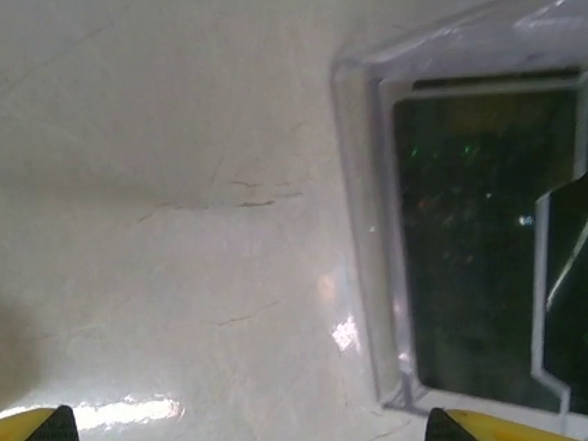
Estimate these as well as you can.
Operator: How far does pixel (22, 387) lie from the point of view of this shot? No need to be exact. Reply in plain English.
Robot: Somewhere near 96 mm.
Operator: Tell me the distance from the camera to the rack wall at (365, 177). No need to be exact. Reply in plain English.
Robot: Maybe 138 mm.
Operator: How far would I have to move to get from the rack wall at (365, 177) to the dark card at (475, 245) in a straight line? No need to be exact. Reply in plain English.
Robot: 31 mm or so.
